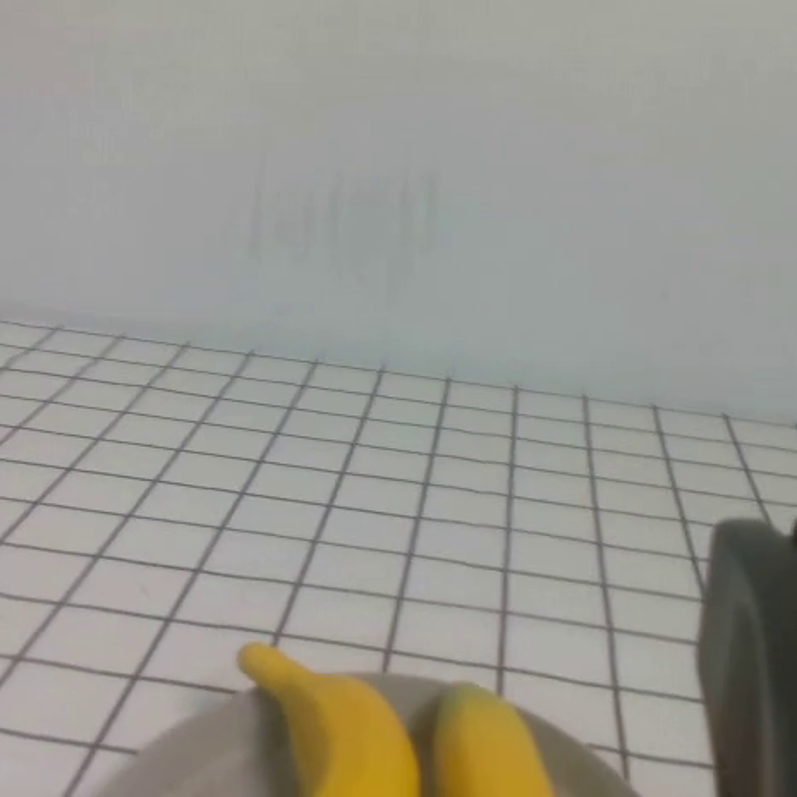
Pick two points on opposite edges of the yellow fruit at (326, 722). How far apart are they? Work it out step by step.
Actual size ≈ 3.6 cm
Endpoints: (291, 740), (382, 695)
Size in the image = √((382 − 291)² + (740 − 695)²) = 102 px
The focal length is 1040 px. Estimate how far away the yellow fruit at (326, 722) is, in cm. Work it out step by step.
Distance = focal length × actual size / size in the image = 1040 × 3.6 / 102 = 36.7 cm
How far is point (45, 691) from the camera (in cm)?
41.1
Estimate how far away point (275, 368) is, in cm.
77.0
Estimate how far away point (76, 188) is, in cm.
72.7
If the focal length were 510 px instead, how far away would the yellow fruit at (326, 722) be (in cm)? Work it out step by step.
Distance = focal length × actual size / size in the image = 510 × 3.6 / 102 = 18.0 cm
